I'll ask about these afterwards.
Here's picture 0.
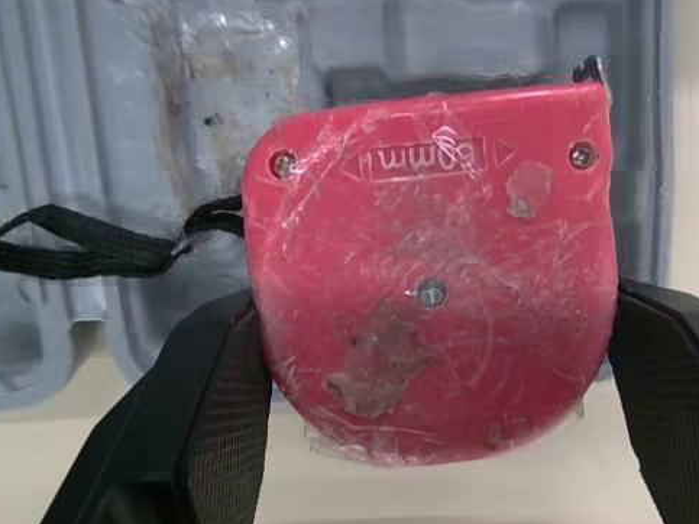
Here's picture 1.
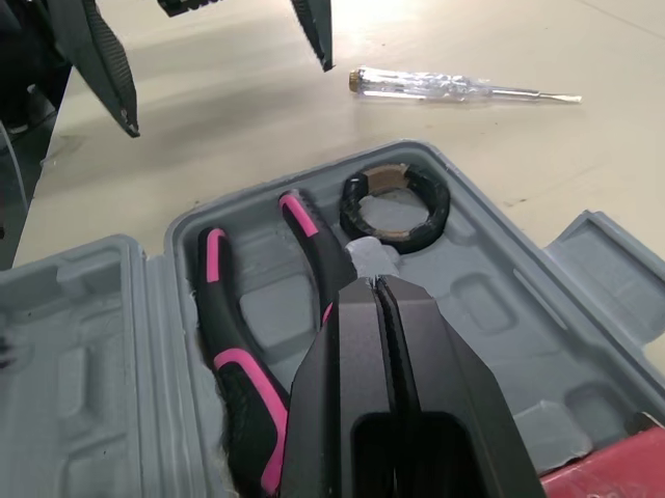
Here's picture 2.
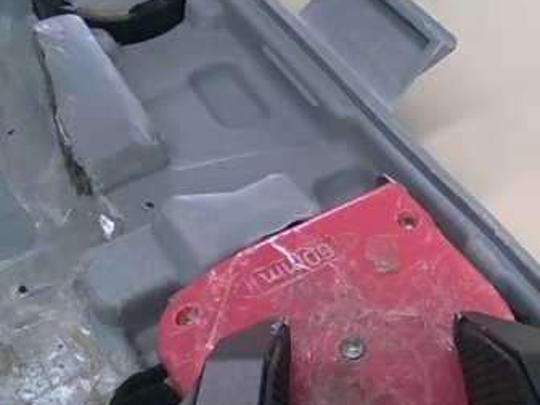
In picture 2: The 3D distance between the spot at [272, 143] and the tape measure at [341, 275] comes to 5 centimeters.
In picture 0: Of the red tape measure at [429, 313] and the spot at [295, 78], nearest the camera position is the red tape measure at [429, 313].
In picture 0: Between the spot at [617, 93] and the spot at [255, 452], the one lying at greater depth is the spot at [617, 93].
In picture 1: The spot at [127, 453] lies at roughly 11 centimeters from the camera.
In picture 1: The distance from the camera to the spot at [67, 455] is 11 centimeters.
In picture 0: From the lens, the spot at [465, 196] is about 8 centimeters away.
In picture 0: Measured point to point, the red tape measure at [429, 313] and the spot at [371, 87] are 5 centimeters apart.
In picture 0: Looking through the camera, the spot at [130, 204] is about 12 centimeters away.
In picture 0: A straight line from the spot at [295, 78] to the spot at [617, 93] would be 6 centimeters long.
